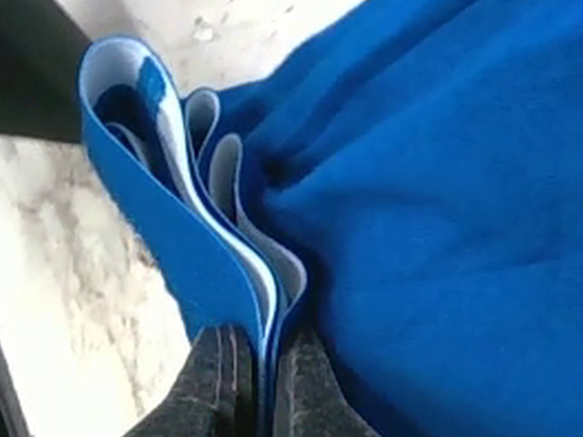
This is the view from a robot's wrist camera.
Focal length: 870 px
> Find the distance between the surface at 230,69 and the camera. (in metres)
0.199
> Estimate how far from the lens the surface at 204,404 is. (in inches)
4.1
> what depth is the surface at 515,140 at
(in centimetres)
13.1
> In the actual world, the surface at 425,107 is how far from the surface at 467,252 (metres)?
0.025
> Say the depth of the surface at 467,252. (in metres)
0.137
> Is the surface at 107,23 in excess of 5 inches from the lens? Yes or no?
yes
